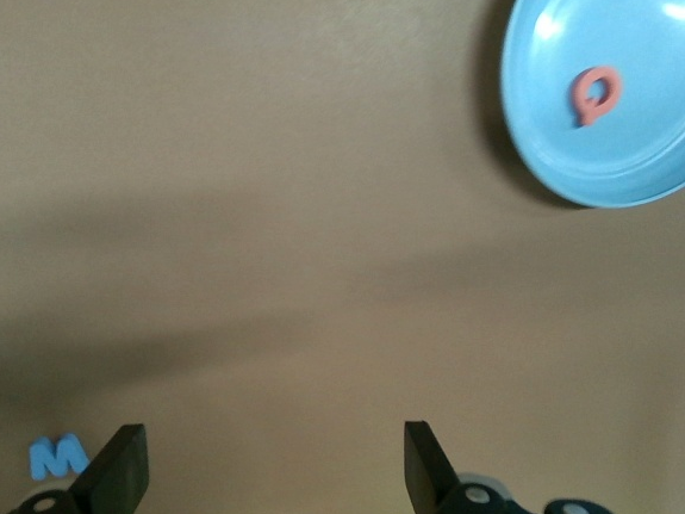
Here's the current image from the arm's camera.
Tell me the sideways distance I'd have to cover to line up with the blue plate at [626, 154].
right 24.4 centimetres
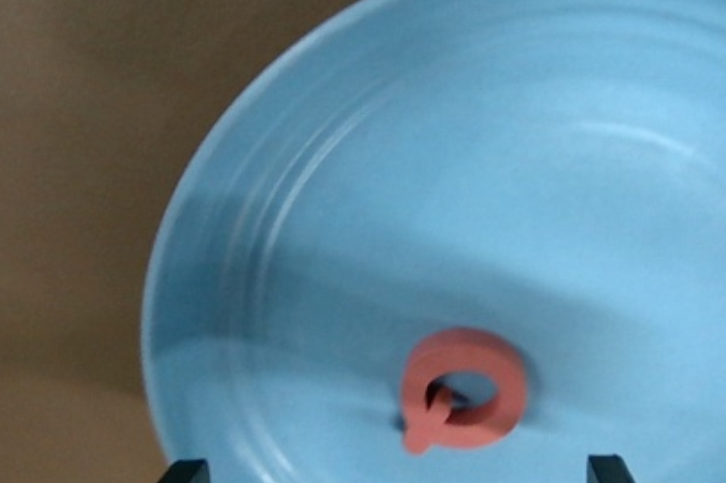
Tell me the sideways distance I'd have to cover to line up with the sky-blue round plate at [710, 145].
right 7.1 centimetres
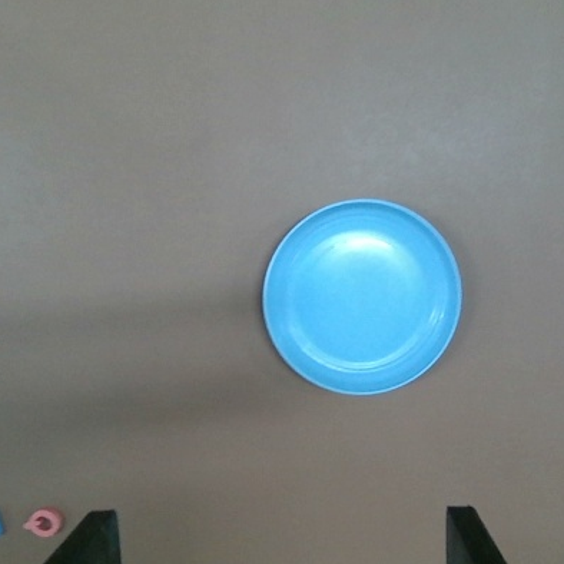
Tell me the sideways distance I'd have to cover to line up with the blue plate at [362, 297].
right 5.8 centimetres
